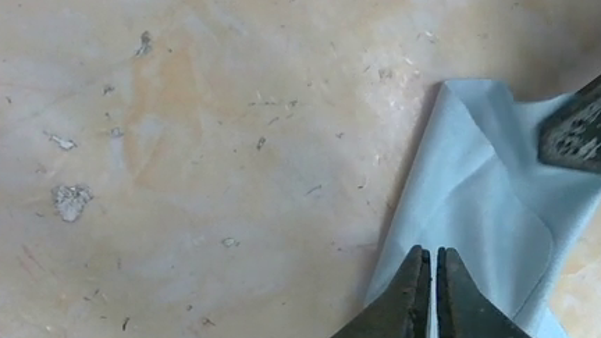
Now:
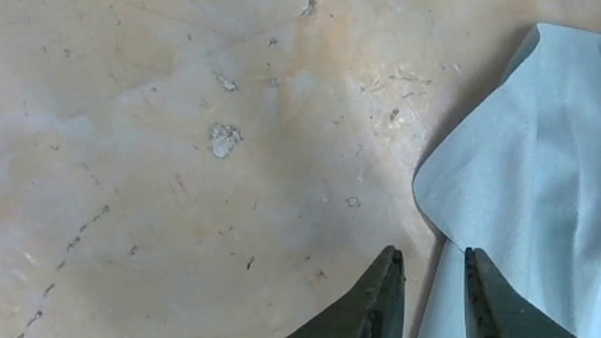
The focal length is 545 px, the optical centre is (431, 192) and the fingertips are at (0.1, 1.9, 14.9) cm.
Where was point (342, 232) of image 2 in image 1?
[224, 275]
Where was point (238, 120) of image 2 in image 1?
[84, 178]
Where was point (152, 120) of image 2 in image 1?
out of view
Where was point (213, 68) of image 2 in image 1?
[44, 129]
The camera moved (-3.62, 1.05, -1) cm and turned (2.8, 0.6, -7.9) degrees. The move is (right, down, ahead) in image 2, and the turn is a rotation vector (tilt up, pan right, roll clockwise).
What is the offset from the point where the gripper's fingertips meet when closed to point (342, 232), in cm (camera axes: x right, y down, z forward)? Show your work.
Match in image 1: (224, 275)
Lens distortion: small
Without the rotation = (224, 275) rotated by (-2.8, -0.6, 7.9) degrees = (204, 273)
Shift in x = 204 - 342 = -138 px
Pixels from centre = 204 - 431 = -227 px
Depth = (focal length * move right - pixels from centre * move ahead) / shift = (545 * (-3.62) - (-227) * (-1)) / (-138) = (-1972.9 - 227) / (-138) = -2199.9 / (-138) = 15.9 cm
Right of the camera = (x - centre x) * depth / focal length = (342 - 431) * 15.9 / 545 = -2.6 cm
Down from the camera = (y - centre y) * depth / focal length = (232 - 192) * 15.9 / 545 = 1.2 cm
From the fingertips = (right, down, depth) - fingertips = (-2.6, 1.2, 15.9) - (0.1, 1.9, 14.9) = (-2.7, -0.7, 1.0) cm
Would closing now pinch that exact spot? maybe
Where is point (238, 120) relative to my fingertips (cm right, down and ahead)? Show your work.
Match in image 1: (84, 178)
Lens distortion: small
Without the rotation = (84, 178) rotated by (-2.8, -0.6, 7.9) degrees = (80, 156)
Shift in x = 80 - 238 = -158 px
Pixels from centre = 80 - 431 = -351 px
Depth = (focal length * move right - pixels from centre * move ahead) / shift = (545 * (-3.62) - (-351) * (-1)) / (-158) = (-1972.9 - 351) / (-158) = -2323.9 / (-158) = 14.7 cm
Right of the camera = (x - centre x) * depth / focal length = (238 - 431) * 14.7 / 545 = -5.2 cm
Down from the camera = (y - centre y) * depth / focal length = (120 - 192) * 14.7 / 545 = -1.9 cm
From the fingertips = (right, down, depth) - fingertips = (-5.2, -1.9, 14.7) - (0.1, 1.9, 14.9) = (-5.3, -3.8, -0.2) cm
Would closing now pinch that exact spot? no
